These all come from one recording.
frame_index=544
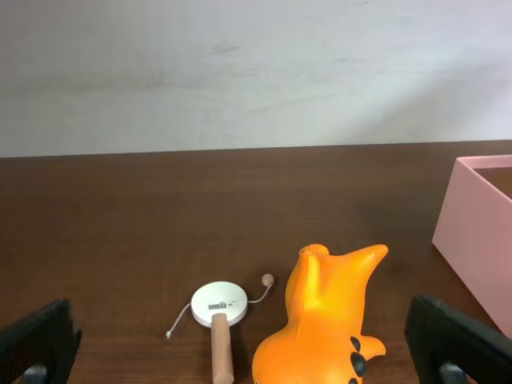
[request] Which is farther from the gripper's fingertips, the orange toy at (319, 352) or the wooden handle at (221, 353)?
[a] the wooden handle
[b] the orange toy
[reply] a
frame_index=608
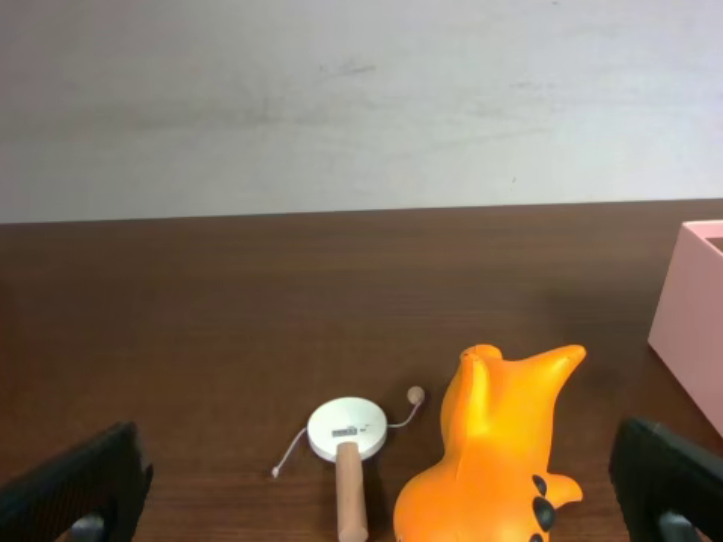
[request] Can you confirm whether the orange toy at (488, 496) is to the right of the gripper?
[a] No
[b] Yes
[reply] b
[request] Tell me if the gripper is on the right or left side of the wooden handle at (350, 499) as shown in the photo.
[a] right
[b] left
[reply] a
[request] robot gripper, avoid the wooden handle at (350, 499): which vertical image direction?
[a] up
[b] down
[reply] a
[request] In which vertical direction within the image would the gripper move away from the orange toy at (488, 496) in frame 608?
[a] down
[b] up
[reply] b
